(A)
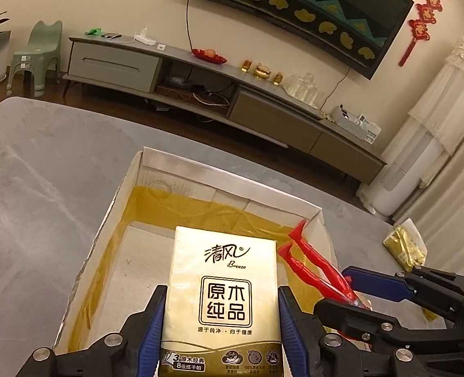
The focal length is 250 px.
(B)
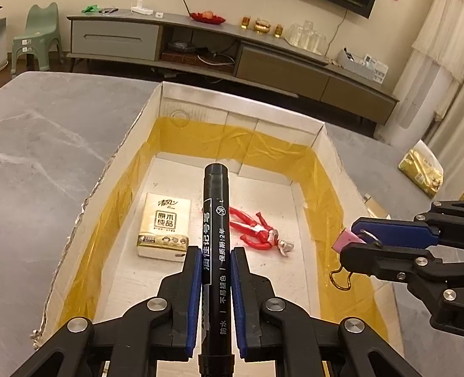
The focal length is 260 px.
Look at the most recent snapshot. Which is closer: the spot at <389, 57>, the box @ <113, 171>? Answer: box @ <113, 171>
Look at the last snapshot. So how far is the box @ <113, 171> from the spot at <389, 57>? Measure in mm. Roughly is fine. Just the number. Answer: 2224
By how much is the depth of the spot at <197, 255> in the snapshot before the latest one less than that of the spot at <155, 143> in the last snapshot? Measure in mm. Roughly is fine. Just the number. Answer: 227
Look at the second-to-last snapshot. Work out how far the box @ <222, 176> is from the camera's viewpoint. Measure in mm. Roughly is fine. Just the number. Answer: 271
